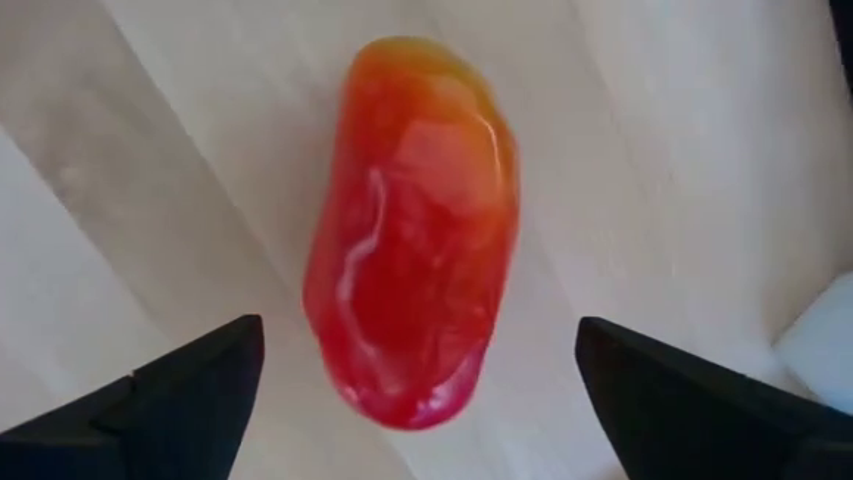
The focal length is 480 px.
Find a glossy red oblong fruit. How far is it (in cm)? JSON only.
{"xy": [416, 228], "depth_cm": 12.7}
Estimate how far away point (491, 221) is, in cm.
12.8
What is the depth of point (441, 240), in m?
0.127
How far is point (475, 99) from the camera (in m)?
0.129
